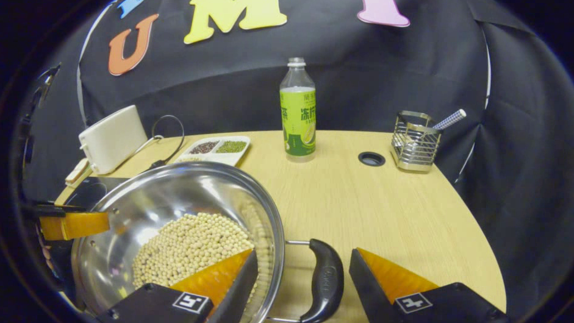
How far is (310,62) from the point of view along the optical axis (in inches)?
20.39

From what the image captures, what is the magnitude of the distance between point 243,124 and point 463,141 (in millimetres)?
855

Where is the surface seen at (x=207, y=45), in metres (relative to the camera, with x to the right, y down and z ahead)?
(-0.272, -0.443, 0.502)

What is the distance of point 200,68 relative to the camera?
1.788 feet

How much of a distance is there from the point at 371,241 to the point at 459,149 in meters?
0.72

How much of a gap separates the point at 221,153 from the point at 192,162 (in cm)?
16.0

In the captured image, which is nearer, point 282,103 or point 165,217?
point 165,217

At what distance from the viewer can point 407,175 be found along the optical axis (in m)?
0.30

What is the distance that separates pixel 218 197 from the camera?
23.7 cm

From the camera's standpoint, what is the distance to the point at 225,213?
234mm

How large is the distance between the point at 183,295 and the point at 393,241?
0.22 m

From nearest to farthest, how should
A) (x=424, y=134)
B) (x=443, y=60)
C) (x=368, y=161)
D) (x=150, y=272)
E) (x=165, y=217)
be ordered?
(x=150, y=272), (x=165, y=217), (x=424, y=134), (x=368, y=161), (x=443, y=60)

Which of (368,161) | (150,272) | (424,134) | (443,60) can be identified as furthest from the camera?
(443,60)

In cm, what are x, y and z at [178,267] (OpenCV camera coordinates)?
(-13.1, 13.5, 17.0)

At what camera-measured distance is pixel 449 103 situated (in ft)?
1.61

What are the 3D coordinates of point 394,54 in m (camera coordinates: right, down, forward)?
(0.320, -0.392, 0.457)

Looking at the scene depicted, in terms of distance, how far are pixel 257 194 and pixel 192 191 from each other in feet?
0.38

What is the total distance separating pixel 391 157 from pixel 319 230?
25.3cm

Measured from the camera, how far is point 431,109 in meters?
0.53

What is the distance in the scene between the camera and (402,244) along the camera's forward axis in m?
0.18

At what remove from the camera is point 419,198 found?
249mm

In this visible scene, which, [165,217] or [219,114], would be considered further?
[219,114]

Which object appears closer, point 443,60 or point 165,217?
point 165,217
